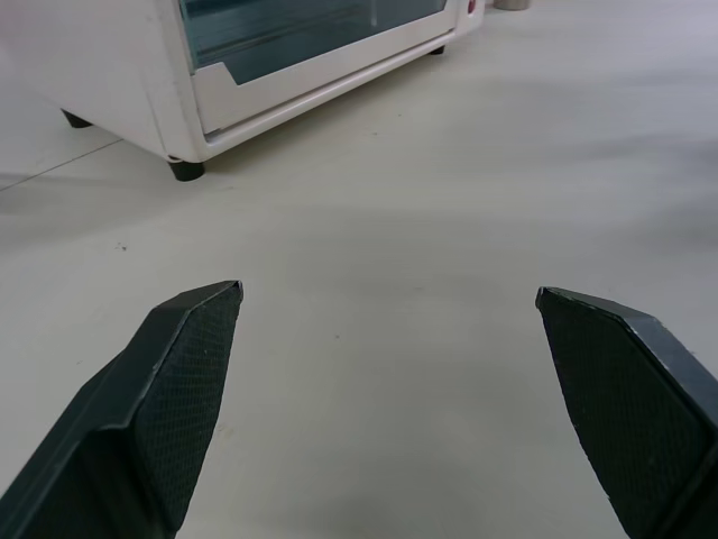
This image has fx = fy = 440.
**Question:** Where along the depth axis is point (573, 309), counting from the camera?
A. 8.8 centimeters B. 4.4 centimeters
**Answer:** A.

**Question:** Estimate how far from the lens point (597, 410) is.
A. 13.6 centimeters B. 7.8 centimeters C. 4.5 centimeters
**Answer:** B.

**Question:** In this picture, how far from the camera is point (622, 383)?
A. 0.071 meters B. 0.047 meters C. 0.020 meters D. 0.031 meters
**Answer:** A.

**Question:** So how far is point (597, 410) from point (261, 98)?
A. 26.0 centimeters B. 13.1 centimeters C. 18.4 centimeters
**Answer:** A.

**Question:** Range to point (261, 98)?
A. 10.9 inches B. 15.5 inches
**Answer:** A.

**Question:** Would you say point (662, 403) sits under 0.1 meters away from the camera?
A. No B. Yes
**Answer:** B.

